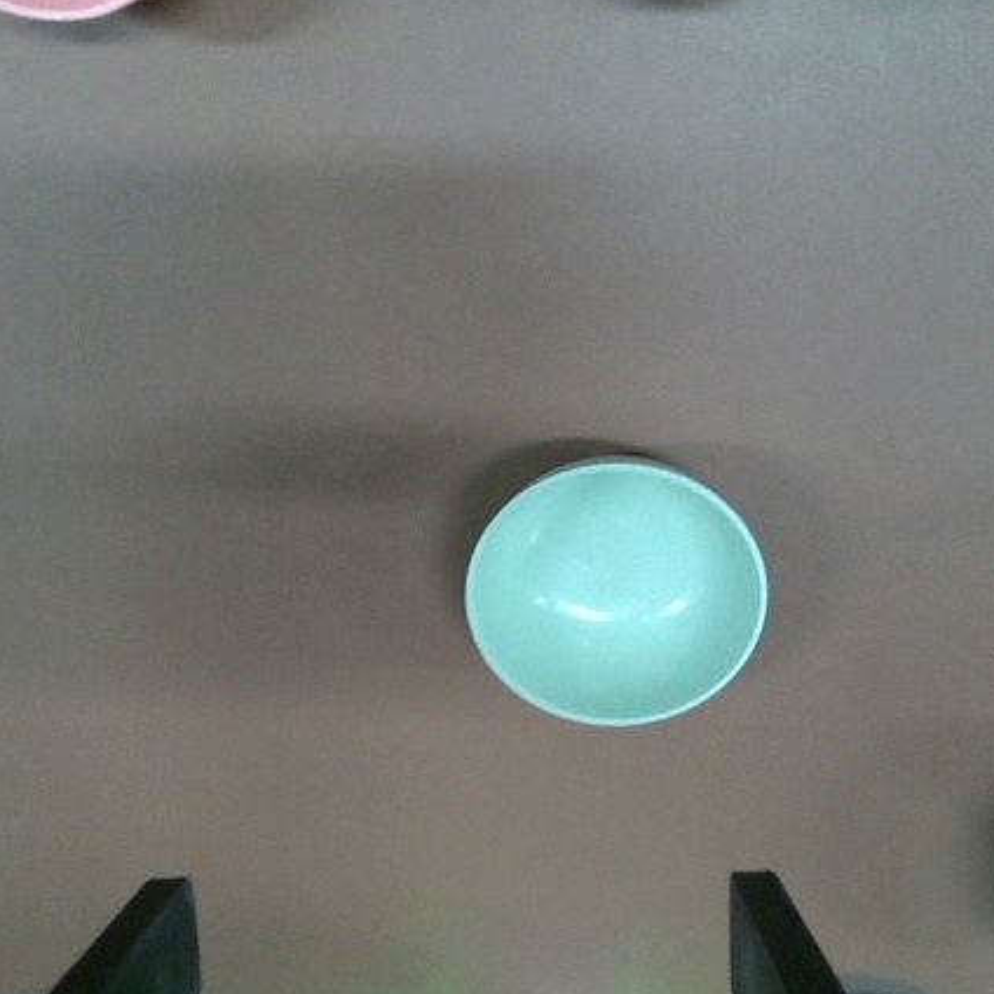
To line the hand up with the green bowl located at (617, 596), how far left or right, and how far up or down?
A. 0.060 metres to the left, then 0.004 metres up
B. 0.060 metres to the right, then 0.004 metres up
B
Does the TCP fall short of the green bowl after 0.57 metres along its heading?
A. Yes
B. No
B
